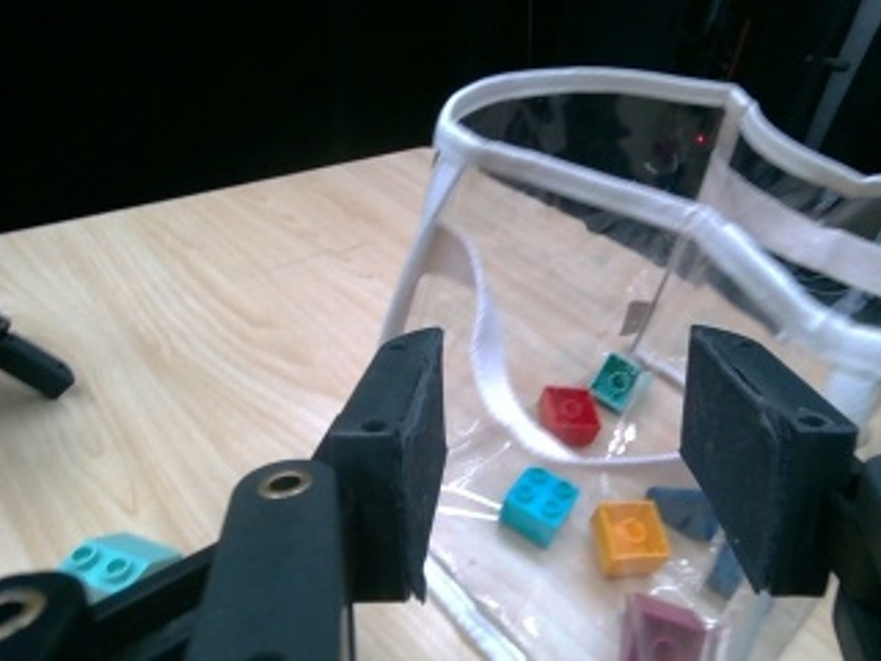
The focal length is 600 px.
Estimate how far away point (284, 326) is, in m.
0.432
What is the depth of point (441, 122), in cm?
20.9
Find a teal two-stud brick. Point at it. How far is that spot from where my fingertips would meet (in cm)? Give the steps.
Where the fingertips would meet: at (564, 365), depth ≈ 11.2 cm
Teal two-stud brick: at (540, 499), depth ≈ 31.7 cm
Ahead = object depth − fingertip depth = 31.7 − 11.2 = 20.5 cm
Right of the fingertips ≈ 0.4 cm
Down from the fingertips ≈ 8.3 cm
Distance = √(ahead² + right² + down²) = √(20.5² + 0.4² + 8.3²) = 22.1 cm
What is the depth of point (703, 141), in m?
0.329
